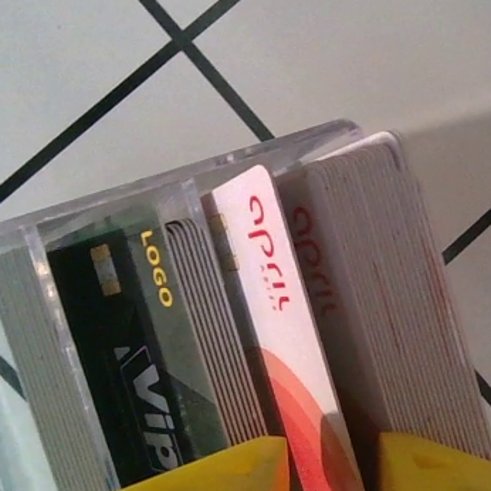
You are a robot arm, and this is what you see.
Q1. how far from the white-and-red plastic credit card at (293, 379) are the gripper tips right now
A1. 0.015 meters

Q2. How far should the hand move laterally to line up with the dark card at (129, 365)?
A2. 0.043 meters to the left

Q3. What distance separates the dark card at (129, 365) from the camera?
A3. 0.119 meters

